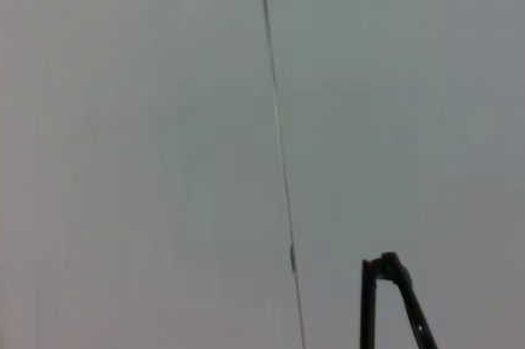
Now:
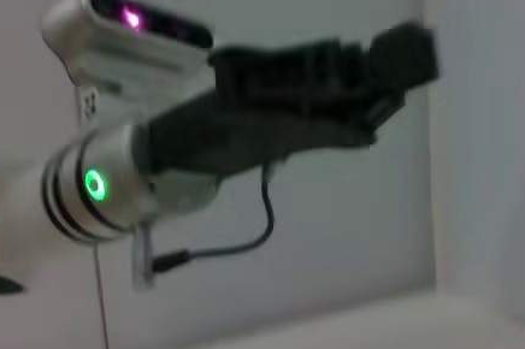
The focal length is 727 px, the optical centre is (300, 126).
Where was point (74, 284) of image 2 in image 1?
out of view
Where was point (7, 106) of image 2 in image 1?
[248, 337]
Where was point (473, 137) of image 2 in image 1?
out of view
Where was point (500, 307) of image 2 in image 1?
out of view
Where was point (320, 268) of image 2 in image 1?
out of view
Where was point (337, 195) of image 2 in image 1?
out of view
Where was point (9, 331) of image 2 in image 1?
out of view
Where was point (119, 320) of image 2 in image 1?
out of view
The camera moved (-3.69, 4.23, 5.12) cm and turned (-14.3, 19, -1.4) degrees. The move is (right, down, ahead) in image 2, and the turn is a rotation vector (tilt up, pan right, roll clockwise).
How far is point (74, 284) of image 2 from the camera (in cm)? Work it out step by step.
Same point in image 1: out of view, so can't triangulate
Depth: about 70.7 cm
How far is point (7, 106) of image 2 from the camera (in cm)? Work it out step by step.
Same point in image 1: (248, 337)
Lens distortion: small
With the camera's turn undone = (248, 337) rotated by (14.3, -19, 1.4) degrees = (-7, 153)
Disparity in y = 153 - 106 = 47 px
Pixels from centre = 153 - 126 = 27 px
Depth = (focal length * move down - pixels from centre * move ahead) / disparity = (727 * 4.23 - 27 * 5.12) / 47 = (3075.21 - 138.24) / 47 = 2936.97 / 47 = 62.5 cm
